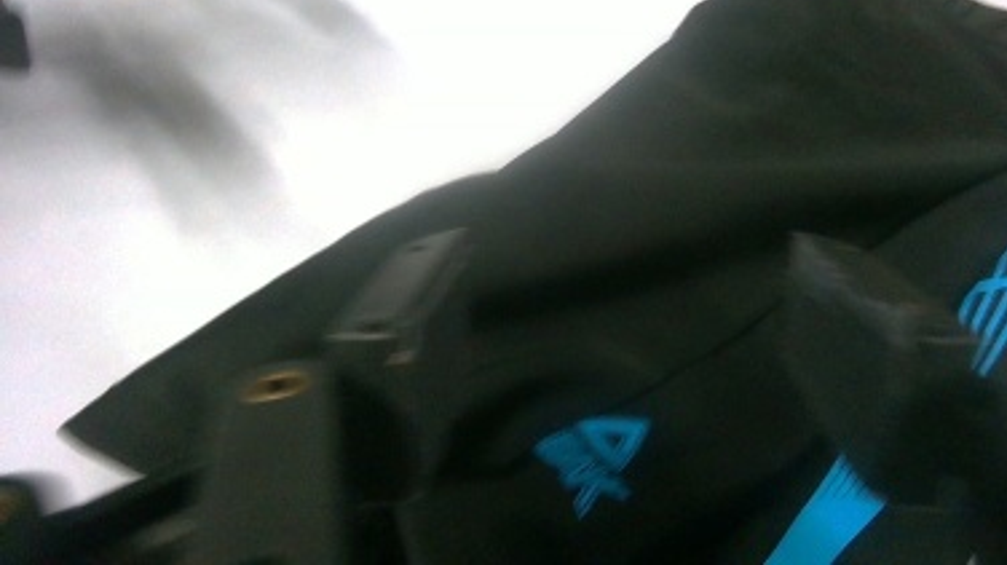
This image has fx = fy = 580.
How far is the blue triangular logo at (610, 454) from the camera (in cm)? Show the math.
Actual span ≈ 2.7 cm
Edges: (561, 480), (644, 438)
Span in the image = √((644 − 561)² + (480 − 438)²) = 93 px
Depth = focal length × actual span / span in the image = 580 × 2.7 / 93 = 16.8 cm
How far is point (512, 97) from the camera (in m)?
0.253
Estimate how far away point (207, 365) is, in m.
0.176
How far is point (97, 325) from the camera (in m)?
0.197
